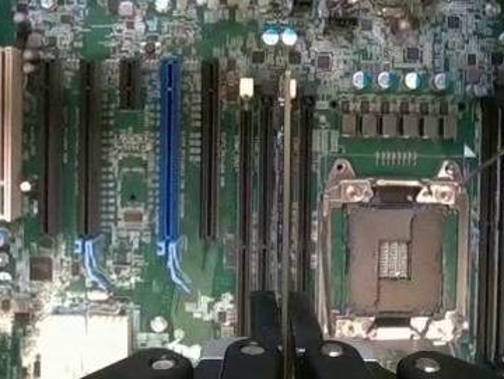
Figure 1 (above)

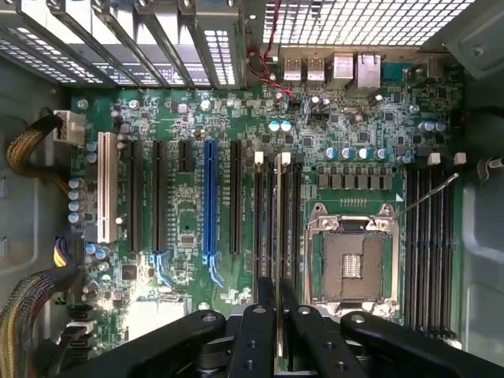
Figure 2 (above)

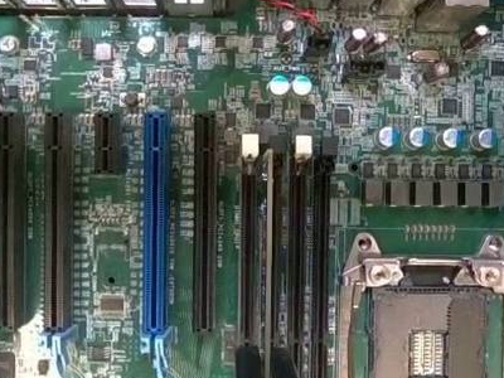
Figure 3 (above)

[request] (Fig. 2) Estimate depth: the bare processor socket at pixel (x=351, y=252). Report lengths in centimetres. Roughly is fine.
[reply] 25 cm.
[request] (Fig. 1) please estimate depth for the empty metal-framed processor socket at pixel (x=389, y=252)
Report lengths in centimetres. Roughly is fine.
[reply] 29 cm.
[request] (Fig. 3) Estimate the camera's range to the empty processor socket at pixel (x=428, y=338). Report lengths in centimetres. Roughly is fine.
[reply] 21 cm.
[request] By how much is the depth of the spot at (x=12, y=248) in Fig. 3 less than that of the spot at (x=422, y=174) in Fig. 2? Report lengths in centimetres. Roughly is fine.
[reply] 5 cm.
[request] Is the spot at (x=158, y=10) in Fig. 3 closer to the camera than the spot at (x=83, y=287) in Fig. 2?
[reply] Yes.
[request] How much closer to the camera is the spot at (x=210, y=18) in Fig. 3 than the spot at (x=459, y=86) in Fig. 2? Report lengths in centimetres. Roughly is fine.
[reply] 4 cm.
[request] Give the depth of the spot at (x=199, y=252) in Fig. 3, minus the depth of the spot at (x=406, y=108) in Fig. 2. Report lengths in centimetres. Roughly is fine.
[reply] -5 cm.
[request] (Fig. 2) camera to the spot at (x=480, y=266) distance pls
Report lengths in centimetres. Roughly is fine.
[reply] 24 cm.
